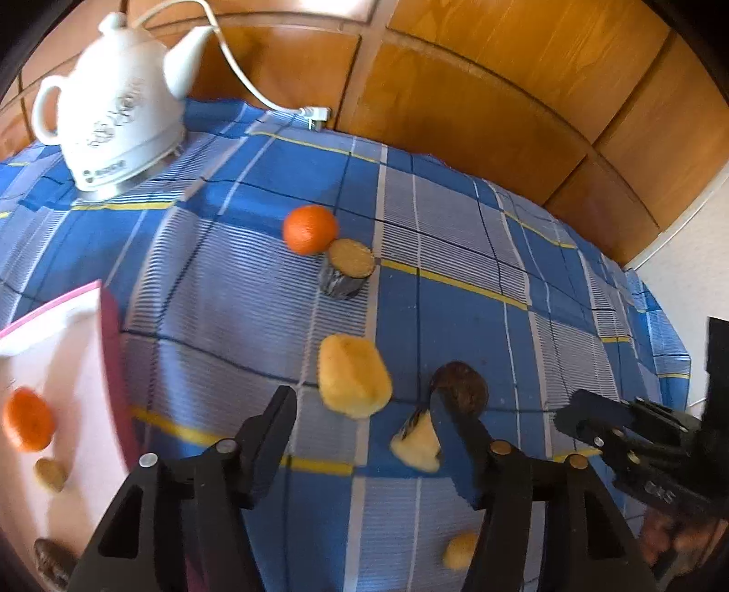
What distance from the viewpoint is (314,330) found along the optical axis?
17.9 centimetres

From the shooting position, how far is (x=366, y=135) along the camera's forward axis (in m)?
0.340

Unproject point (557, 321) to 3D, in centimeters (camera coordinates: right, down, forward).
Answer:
(22.5, 0.5, 26.5)

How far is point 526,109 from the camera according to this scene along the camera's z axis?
0.856 ft

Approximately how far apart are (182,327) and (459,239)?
0.258 meters

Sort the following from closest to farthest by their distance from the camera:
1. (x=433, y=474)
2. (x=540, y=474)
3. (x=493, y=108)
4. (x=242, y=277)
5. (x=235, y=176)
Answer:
(x=540, y=474) < (x=433, y=474) < (x=242, y=277) < (x=235, y=176) < (x=493, y=108)

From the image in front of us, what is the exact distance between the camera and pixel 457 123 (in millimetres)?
308

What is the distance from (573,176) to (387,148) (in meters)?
0.334

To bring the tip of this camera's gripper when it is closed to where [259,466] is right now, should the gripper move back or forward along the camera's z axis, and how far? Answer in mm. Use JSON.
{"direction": "back", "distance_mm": 61}

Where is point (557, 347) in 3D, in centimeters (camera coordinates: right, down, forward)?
(21.1, 3.3, 24.7)

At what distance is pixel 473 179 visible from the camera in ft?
1.152

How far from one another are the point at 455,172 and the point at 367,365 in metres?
0.322

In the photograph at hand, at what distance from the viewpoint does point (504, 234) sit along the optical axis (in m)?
0.304

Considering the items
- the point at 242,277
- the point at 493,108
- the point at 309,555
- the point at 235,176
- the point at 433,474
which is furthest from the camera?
the point at 493,108

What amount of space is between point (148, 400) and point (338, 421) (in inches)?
4.53

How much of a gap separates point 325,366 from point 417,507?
4.15 inches

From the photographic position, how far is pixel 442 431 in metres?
0.096

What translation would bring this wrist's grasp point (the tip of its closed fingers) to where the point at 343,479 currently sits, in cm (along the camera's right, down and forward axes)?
(-1.0, 5.8, 1.0)

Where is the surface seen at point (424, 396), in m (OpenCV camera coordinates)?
(0.042, 0.053, 0.181)

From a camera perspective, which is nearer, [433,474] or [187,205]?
[433,474]

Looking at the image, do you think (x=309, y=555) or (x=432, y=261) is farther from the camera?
(x=432, y=261)

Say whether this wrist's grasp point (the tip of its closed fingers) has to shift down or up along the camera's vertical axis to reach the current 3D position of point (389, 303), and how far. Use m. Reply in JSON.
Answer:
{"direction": "up", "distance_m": 0.045}

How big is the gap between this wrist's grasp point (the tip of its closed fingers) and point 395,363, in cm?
6.0

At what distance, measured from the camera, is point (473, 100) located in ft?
0.889

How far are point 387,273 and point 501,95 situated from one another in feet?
1.039

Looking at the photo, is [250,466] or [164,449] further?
[164,449]

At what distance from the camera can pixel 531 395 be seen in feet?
0.684
